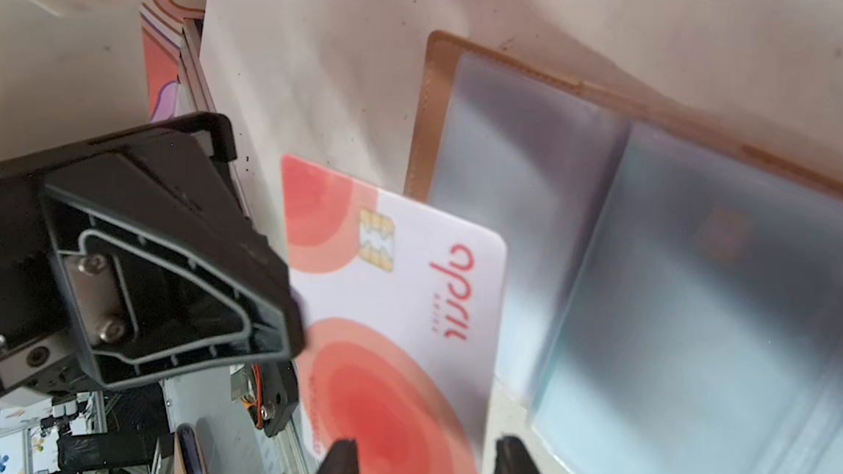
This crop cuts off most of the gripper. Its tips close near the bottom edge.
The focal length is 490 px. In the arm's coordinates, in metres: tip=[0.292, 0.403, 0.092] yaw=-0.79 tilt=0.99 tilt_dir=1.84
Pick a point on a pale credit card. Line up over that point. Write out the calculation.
Pale credit card: at (396, 268)
Where the gripper would land: (465, 445)
Offset right in the image ~ -0.008 m
Offset up in the image ~ 0.035 m
Image right, in the arm's axes = (cos(yaw), sin(yaw)) = (cos(-0.79), sin(-0.79)) = (0.704, -0.710)
Image up, in the arm's axes = (-sin(yaw), cos(yaw)) = (0.710, 0.704)
Move = offset right * image right + offset up * image up = -0.008 * (0.704, -0.710) + 0.035 * (0.710, 0.704) = (0.019, 0.030) m
Target = tip + move = (0.292, 0.403) + (0.019, 0.030) = (0.311, 0.433) m
Length of the move = sqrt(0.019**2 + 0.030**2) = 0.036 m
Lined up before moving (within 0.02 m)? 0.036 >= 0.02, so no
